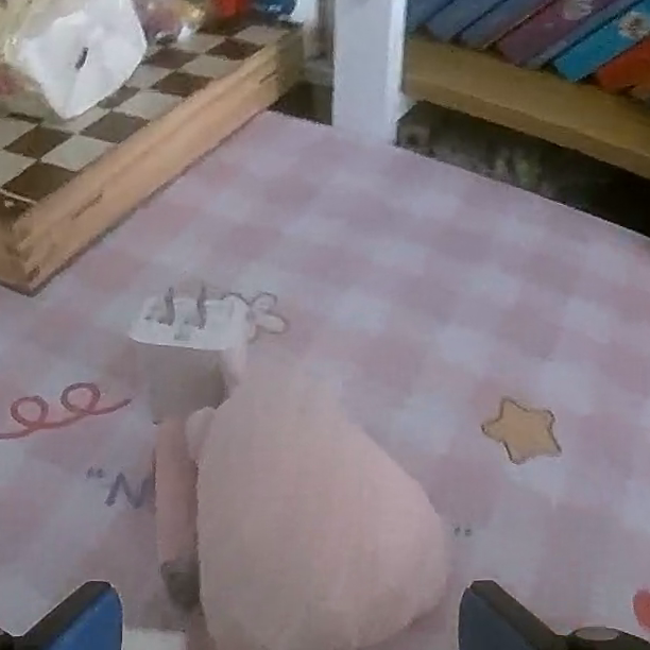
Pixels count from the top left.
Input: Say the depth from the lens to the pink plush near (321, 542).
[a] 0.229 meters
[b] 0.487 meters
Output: [a]
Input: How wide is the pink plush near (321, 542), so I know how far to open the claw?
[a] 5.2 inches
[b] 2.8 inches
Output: [b]
